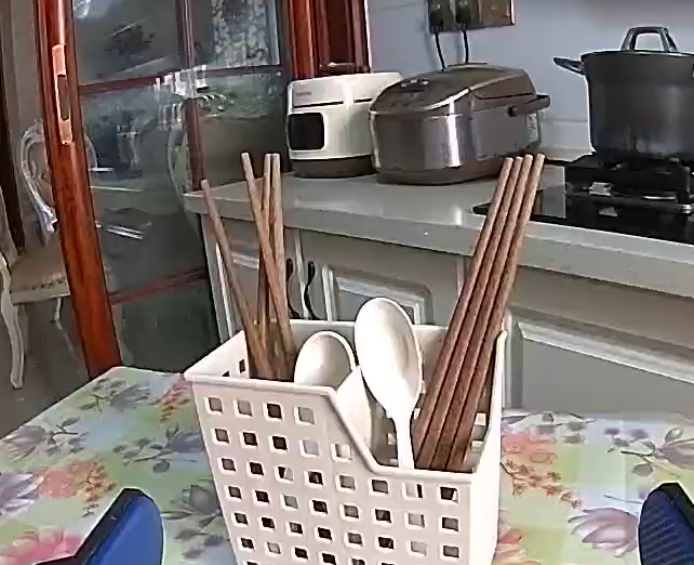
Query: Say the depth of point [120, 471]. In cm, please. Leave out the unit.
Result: 51.7
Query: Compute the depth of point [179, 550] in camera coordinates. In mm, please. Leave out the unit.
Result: 413
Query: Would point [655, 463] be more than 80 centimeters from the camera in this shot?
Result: Nope
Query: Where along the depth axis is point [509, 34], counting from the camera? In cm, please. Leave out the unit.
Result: 139.3
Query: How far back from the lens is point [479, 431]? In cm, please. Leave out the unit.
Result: 33.9
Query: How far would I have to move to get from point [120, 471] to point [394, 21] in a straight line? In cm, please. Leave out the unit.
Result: 144.0
